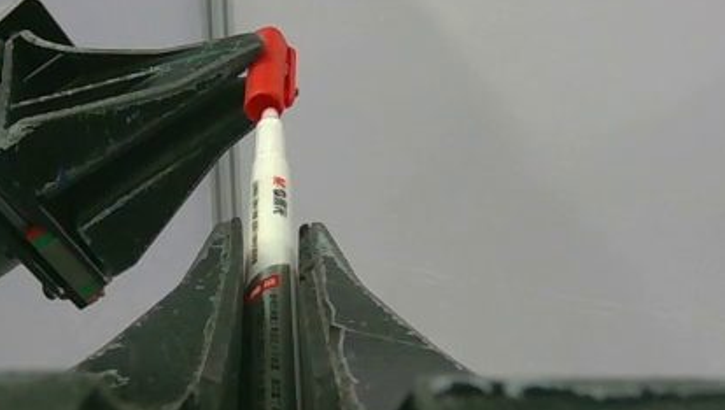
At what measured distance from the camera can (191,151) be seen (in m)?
0.227

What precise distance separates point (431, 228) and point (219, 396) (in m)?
0.800

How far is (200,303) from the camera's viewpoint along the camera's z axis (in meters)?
0.099

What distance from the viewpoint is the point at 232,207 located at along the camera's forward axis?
101.7cm

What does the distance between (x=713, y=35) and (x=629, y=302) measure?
0.259 metres

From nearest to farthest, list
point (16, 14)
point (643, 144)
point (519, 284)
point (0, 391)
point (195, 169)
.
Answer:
point (0, 391)
point (195, 169)
point (16, 14)
point (643, 144)
point (519, 284)

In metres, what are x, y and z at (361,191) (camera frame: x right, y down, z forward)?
(-0.003, -0.017, 0.907)

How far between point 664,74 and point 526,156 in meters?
0.152

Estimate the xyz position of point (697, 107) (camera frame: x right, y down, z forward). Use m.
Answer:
(0.293, -0.087, 0.695)

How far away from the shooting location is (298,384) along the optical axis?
108 millimetres

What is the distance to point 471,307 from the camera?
2.812ft

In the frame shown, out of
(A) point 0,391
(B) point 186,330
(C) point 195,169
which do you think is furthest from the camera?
(C) point 195,169

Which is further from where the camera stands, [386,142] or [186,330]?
[386,142]

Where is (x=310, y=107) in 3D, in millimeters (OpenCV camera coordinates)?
(-64, -119, 918)

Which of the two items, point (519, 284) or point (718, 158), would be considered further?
point (519, 284)

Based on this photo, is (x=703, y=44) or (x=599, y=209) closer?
(x=703, y=44)

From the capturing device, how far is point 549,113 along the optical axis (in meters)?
0.767

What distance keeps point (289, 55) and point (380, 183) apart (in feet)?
2.169

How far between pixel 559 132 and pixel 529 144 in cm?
3.3

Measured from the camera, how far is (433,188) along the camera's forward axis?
85.4 cm

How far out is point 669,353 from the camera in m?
0.755

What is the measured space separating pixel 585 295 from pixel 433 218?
6.97 inches

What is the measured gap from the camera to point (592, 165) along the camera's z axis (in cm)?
75.4
